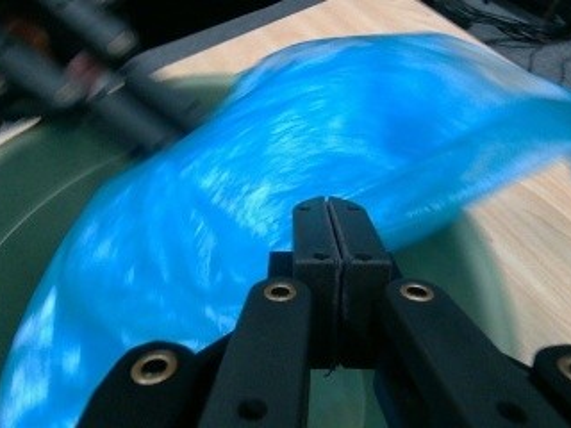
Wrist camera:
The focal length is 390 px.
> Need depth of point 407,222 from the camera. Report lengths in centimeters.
12.9 cm
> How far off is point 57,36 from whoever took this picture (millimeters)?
157 mm
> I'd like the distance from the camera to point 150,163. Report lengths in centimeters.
15.0 cm
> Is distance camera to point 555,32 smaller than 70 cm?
nope
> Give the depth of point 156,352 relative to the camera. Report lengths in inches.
2.4 in
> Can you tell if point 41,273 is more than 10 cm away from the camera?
yep
